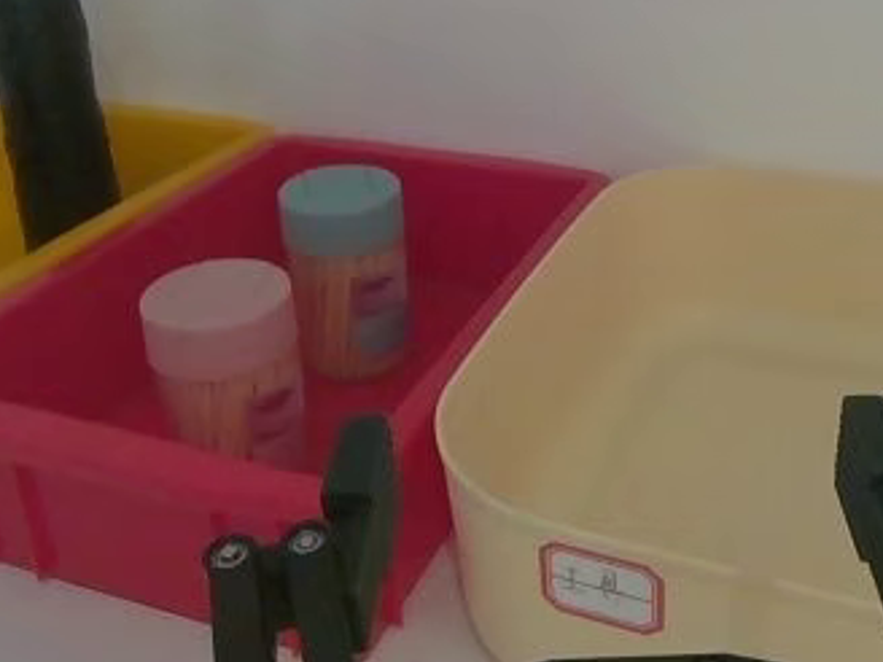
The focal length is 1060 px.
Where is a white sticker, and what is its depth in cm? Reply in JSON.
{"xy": [604, 585], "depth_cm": 25.4}
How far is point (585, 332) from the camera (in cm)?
42.8
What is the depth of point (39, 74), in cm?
47.1
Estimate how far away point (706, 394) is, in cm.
44.5
